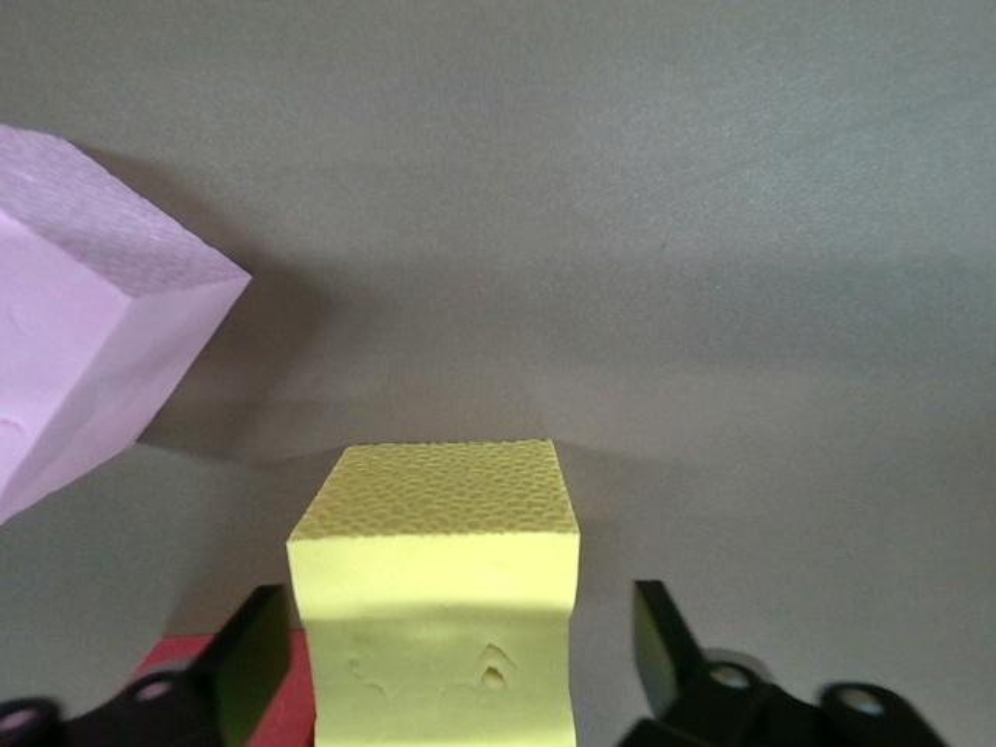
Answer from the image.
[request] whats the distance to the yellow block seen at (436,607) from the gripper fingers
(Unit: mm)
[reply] 39 mm
